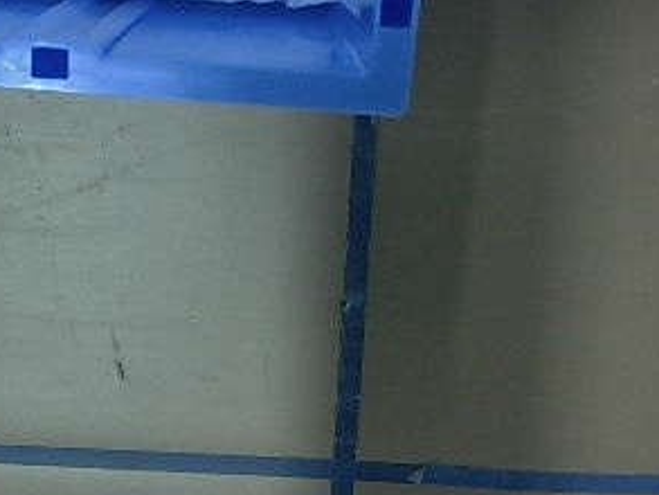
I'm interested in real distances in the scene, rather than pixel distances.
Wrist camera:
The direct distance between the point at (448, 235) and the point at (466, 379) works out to 67 mm.
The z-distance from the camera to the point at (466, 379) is 475 mm.
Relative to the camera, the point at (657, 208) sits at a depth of 456 mm.
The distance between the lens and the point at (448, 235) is 454 mm.
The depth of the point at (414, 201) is 448 mm.
